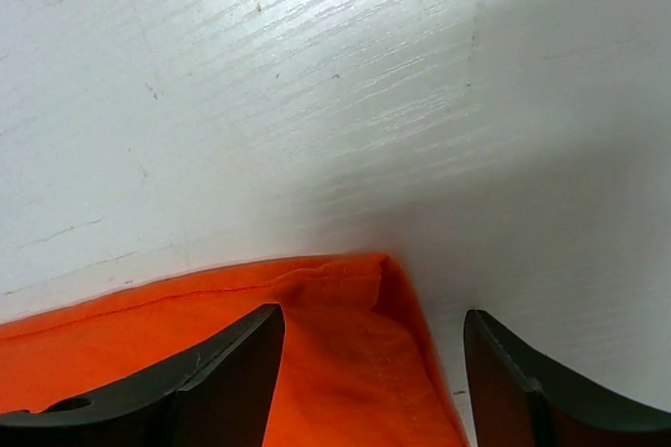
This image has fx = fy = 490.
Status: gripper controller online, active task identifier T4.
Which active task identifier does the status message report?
The status message reports the active task identifier T4.
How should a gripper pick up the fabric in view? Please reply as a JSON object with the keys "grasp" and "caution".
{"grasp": "pinch the hemmed edge near the corner", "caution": "lift slowly so that the fabric does not slip or bunch"}
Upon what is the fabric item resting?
A pale, scratched surface
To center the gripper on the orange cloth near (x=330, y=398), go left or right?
Left.
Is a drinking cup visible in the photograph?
No, there is no drinking cup visible in the photograph.
